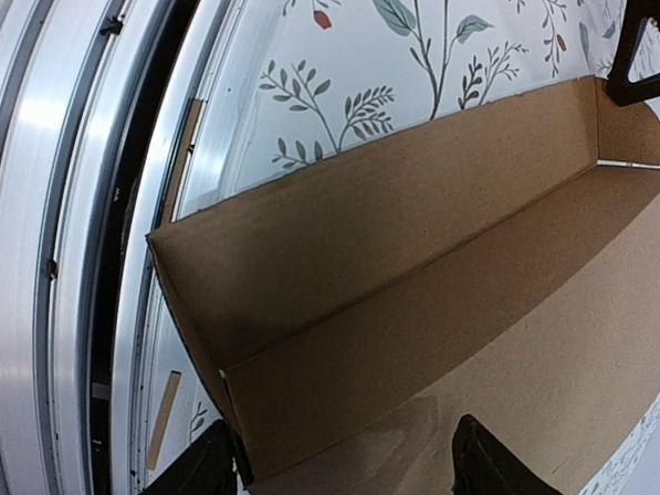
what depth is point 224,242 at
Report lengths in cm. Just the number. 12.3
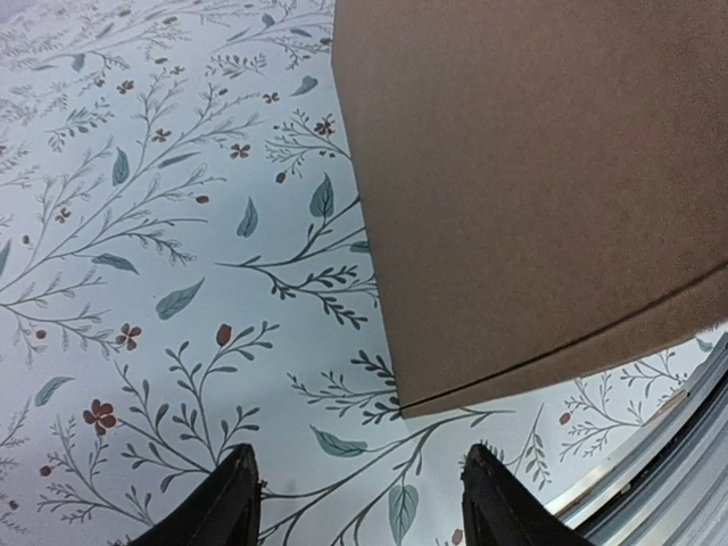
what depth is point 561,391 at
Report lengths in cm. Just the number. 19.3
